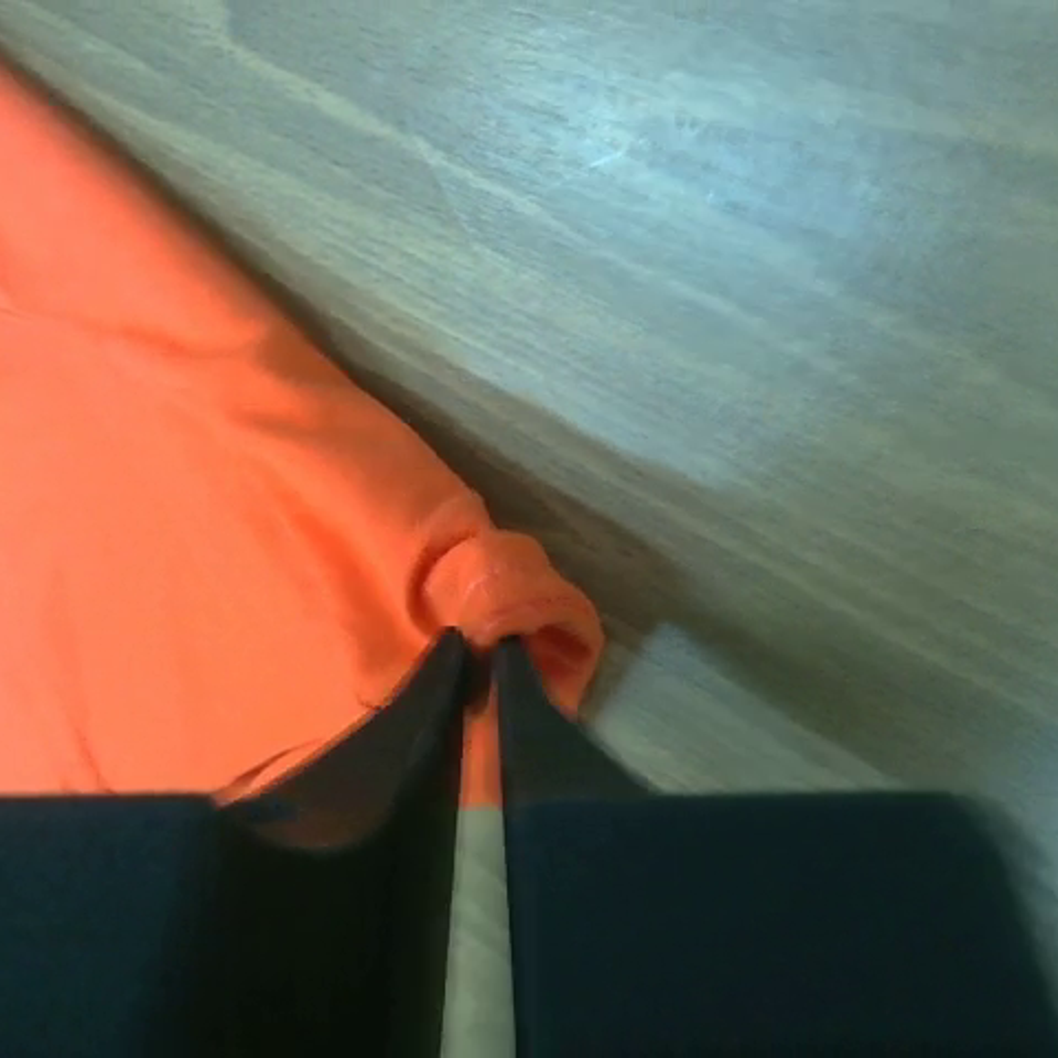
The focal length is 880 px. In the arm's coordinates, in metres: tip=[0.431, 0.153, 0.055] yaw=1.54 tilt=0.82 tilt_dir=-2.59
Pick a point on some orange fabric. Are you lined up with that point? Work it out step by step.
Orange fabric: at (122, 549)
Where the gripper would land if lowered straight down: (568, 599)
Error right in the picture ≈ -0.133 m
Error up in the picture ≈ -0.002 m
Picture right, in the arm's axes = (cos(yaw), sin(yaw)) = (cos(1.54), sin(1.54)) = (0.031, 1.000)
Picture up, in the arm's axes = (-sin(yaw), cos(yaw)) = (-1.000, 0.031)
Move = error right × picture right + error up × picture up = -0.133 × (0.031, 1.000) + (-0.002) × (-1.000, 0.031) = (-0.002, -0.133) m
Goal = tip + move = (0.431, 0.153) + (-0.002, -0.133) = (0.429, 0.020) m
Length of the move = √((-0.002)² + (-0.133)²) = 0.133 m
Lined up (within 0.02 m)? 0.133 ≥ 0.02, so no
